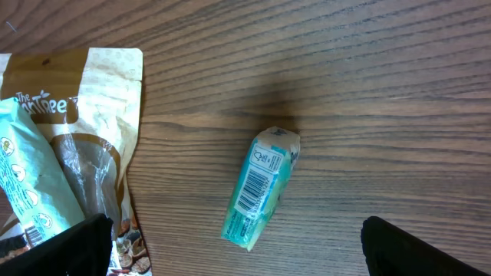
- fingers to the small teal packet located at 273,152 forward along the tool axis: 2 in
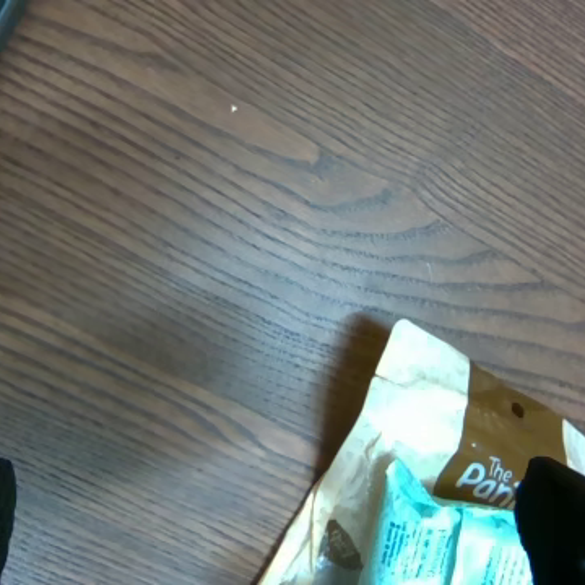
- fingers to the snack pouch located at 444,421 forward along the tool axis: 4 in
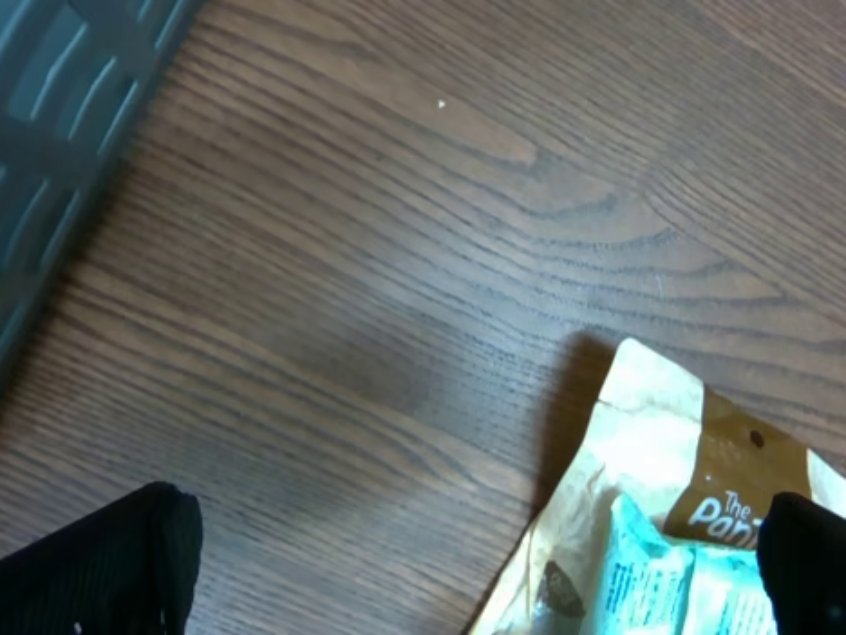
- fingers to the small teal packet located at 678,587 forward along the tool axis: 3 in
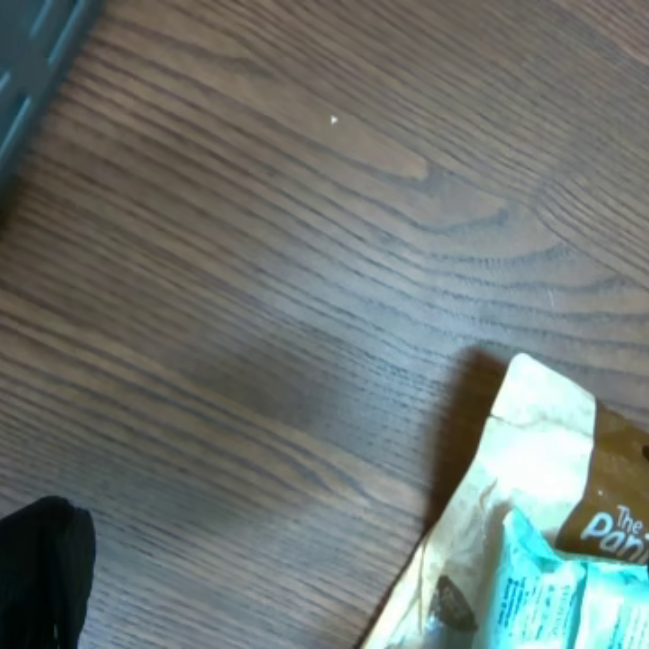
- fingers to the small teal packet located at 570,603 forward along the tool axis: 3 in
